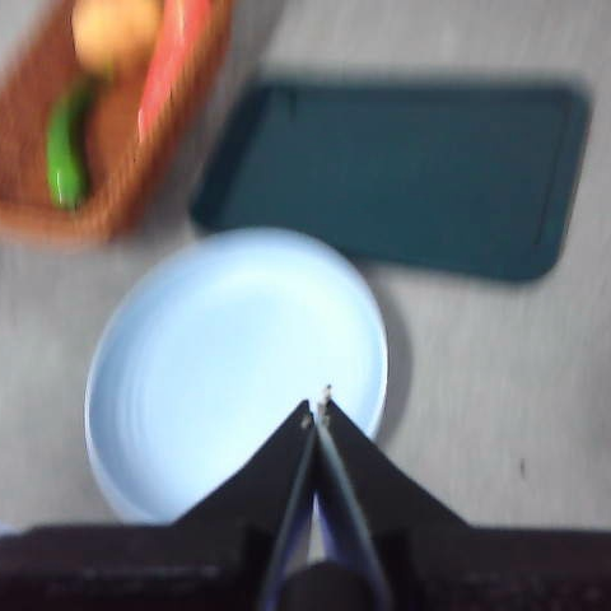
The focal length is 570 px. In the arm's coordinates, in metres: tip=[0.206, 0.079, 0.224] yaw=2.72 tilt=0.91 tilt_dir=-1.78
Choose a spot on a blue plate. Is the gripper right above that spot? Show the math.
Blue plate: at (218, 357)
Going straight down, the gripper lands at: (421, 552)
Offset right in the image ≈ -0.127 m
Offset up in the image ≈ 0.125 m
Image right, in the arm's axes = (cos(yaw), sin(yaw)) = (cos(2.72), sin(2.72)) = (-0.912, 0.409)
Image up, in the arm's axes = (-sin(yaw), cos(yaw)) = (-0.409, -0.912)
Move = offset right * image right + offset up * image up = -0.127 * (-0.912, 0.409) + 0.125 * (-0.409, -0.912) = (0.065, -0.166) m
Target = tip + move = (0.206, 0.079) + (0.065, -0.166) = (0.271, -0.087) m
Length of the move = sqrt(0.065^2 + (-0.166)^2) = 0.178 m
Lined up (within 0.02 m)? 0.178 >= 0.02, so no
